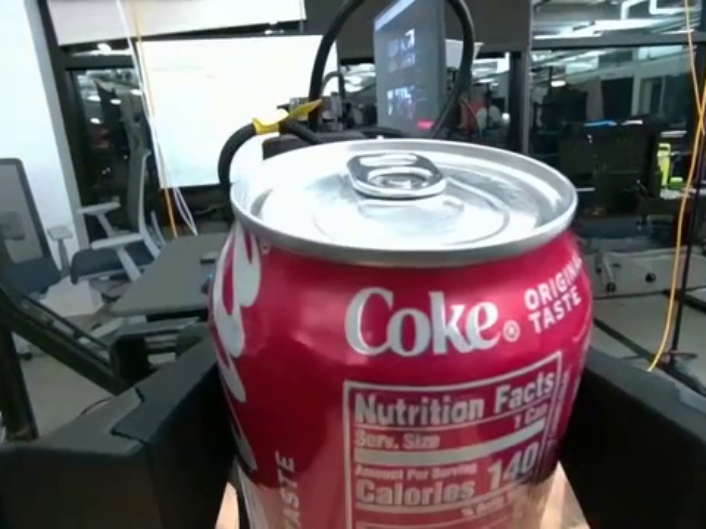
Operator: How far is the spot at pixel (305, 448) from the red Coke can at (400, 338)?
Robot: It comes to 2.3 cm.
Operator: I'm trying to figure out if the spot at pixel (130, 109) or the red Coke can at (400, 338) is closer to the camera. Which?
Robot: The red Coke can at (400, 338) is nearer the lens.
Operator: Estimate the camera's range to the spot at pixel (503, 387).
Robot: Depth: 6.4 cm.
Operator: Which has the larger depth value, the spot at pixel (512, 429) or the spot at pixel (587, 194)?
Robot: The spot at pixel (587, 194) is deeper.
